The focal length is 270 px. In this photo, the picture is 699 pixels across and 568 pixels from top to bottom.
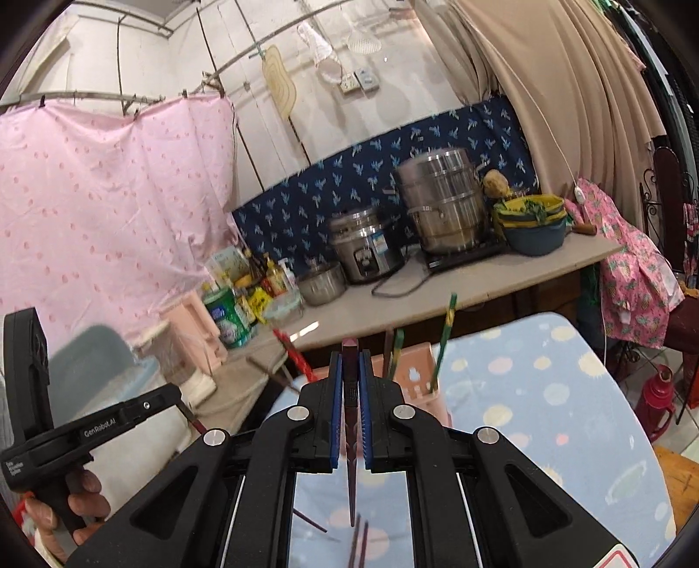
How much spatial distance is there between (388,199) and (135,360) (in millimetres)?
1092

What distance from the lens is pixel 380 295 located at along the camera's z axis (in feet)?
2.841

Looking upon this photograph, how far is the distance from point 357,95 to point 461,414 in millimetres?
1329

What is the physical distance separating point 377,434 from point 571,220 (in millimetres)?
1130

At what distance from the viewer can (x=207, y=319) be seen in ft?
2.348

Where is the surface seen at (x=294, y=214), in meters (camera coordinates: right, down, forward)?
(-0.271, -0.376, 1.231)

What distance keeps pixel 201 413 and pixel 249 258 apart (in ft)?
2.571

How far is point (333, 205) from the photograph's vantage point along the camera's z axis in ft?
3.859

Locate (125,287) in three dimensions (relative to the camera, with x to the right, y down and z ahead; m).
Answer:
(-0.709, -0.020, 0.631)

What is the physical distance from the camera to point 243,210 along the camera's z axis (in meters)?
1.254

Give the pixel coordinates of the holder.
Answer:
(414, 376)

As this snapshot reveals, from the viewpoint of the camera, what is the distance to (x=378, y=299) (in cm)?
84.4

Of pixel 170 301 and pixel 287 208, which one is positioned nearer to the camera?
pixel 170 301

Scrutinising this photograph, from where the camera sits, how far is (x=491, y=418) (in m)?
0.338

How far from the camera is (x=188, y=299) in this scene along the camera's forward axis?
27.25 inches

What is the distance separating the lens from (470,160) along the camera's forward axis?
0.730 meters

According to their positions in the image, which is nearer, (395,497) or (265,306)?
(395,497)

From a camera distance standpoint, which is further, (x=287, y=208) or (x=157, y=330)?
(x=287, y=208)
